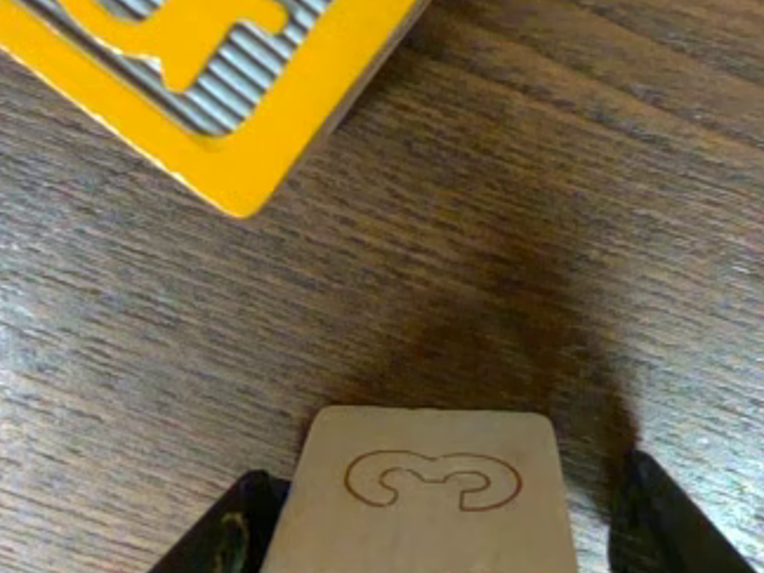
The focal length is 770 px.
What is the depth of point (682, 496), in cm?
7.9
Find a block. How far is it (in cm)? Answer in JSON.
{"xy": [420, 555], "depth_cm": 7.2}
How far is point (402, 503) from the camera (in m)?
0.079
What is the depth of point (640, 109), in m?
0.083
